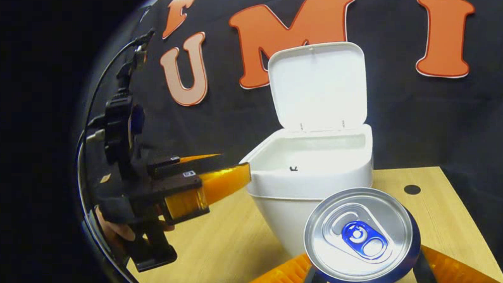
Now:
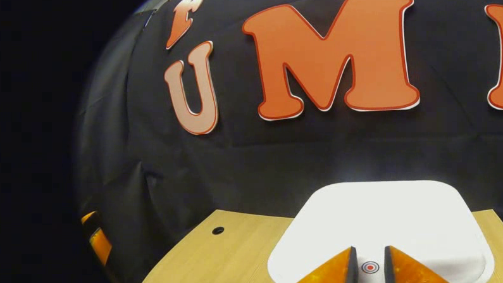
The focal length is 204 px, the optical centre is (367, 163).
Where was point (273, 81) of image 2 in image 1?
[251, 60]
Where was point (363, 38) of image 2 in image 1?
[317, 27]
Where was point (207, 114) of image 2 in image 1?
[198, 88]
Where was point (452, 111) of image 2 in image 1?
[386, 78]
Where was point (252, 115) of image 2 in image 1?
[233, 86]
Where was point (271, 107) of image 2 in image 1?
[249, 79]
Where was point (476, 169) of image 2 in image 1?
[413, 126]
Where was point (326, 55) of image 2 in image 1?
[290, 40]
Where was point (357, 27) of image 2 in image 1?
[313, 19]
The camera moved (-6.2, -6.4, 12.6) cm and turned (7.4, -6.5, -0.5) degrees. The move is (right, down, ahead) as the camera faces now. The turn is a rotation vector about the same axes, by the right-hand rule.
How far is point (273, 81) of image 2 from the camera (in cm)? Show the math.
In image 1: (251, 60)
Lens distortion: too large to triangulate
Depth by eye ≈ 33.9 cm
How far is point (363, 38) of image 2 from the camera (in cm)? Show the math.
In image 1: (317, 27)
Lens distortion: too large to triangulate
Depth by eye ≈ 28.5 cm
